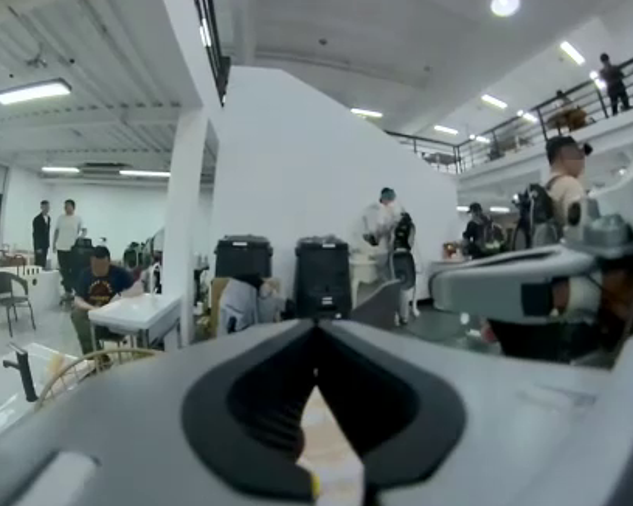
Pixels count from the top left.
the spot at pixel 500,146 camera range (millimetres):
4498
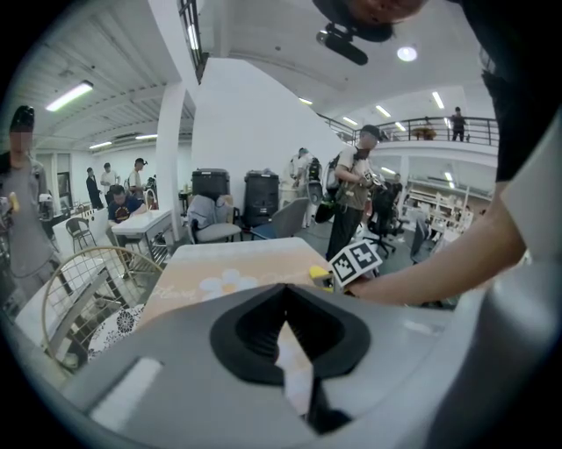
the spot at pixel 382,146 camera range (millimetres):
3657
